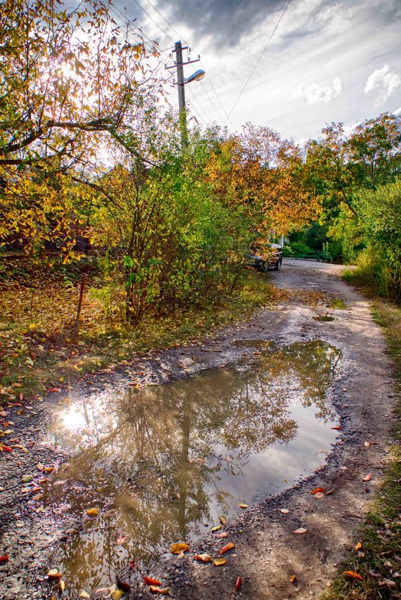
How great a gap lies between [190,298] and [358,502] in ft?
25.2

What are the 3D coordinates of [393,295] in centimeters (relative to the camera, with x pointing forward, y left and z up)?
(1309, -698, 15)

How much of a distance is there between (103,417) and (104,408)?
10.6 inches

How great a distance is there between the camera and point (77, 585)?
2.39 meters

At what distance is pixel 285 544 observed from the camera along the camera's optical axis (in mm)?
2701

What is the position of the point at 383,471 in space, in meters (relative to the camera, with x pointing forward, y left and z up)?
(3.53, -1.79, -1.67)

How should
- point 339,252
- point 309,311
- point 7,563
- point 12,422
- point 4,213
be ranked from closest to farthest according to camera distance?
1. point 7,563
2. point 12,422
3. point 4,213
4. point 309,311
5. point 339,252

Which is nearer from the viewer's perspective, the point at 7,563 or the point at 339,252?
the point at 7,563

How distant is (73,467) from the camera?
12.0 ft

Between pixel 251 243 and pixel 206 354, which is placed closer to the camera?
pixel 206 354

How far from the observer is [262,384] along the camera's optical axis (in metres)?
6.01

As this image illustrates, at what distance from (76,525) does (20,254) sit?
43.4 ft

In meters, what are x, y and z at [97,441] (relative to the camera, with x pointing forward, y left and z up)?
(4.19, 1.19, -1.63)

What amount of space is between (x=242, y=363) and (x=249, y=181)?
12.0m

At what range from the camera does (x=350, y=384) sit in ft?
19.3

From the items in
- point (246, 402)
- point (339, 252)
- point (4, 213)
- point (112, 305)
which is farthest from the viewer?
point (339, 252)

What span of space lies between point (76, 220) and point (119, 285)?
195cm

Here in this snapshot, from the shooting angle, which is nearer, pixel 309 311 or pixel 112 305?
pixel 112 305

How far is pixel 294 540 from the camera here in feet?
8.98

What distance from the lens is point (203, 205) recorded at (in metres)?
9.37

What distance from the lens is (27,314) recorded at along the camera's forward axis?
945 centimetres

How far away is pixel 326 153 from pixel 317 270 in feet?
26.2

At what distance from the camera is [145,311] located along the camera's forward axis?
9066mm
